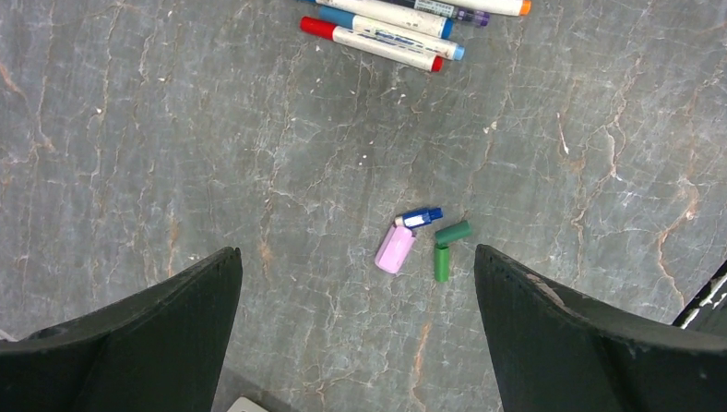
Checking: how far is the point at x=214, y=15 from the point at x=687, y=54? Measure in meters. Number only. -> 0.380
What's the camera's distance to the point at x=399, y=333? Measure in meters. Number only. -> 0.373
Could you figure out which of the point at x=719, y=134 and the point at x=164, y=145 is farther away? -> point at x=164, y=145
Camera distance of the point at x=214, y=15? Measure in meters. Number only. -> 0.352
Which is more close to camera, the point at x=556, y=133 or the point at x=114, y=24? -> point at x=556, y=133
